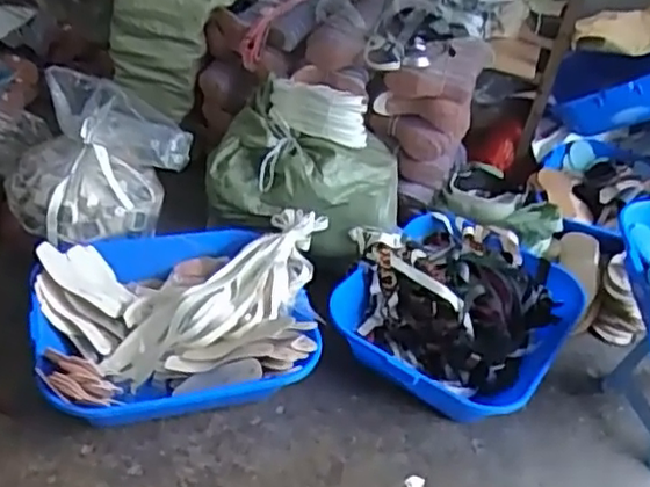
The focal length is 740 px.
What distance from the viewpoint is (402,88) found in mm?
1975

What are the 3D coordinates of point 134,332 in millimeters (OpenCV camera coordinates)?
(-445, 207, 1730)

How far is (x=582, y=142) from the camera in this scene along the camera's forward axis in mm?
2532

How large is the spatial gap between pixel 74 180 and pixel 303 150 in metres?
0.560

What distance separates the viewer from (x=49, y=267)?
167.4 centimetres

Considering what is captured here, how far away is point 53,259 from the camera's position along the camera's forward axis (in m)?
1.686

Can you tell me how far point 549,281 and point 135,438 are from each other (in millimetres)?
1152

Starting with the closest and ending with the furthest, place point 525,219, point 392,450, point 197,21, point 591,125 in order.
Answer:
point 392,450 < point 197,21 < point 525,219 < point 591,125

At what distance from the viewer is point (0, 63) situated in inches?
87.70

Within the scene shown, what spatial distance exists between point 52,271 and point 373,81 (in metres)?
0.953

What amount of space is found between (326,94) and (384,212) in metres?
0.350

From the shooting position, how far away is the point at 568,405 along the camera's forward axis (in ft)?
6.217

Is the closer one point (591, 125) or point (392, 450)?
point (392, 450)

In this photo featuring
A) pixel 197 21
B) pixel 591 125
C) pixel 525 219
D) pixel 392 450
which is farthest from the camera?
pixel 591 125

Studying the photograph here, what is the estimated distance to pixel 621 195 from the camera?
7.418ft

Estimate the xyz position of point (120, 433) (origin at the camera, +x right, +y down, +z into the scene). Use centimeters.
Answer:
(-44.5, 41.2, 161.2)

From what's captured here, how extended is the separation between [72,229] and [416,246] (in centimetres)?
84.0

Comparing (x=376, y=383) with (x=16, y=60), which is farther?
(x=16, y=60)

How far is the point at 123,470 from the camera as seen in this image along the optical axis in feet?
5.068

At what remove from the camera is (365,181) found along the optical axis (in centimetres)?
197.3

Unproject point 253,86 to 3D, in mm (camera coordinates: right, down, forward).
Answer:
(-189, -416, 1960)

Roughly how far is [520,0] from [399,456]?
1715 millimetres
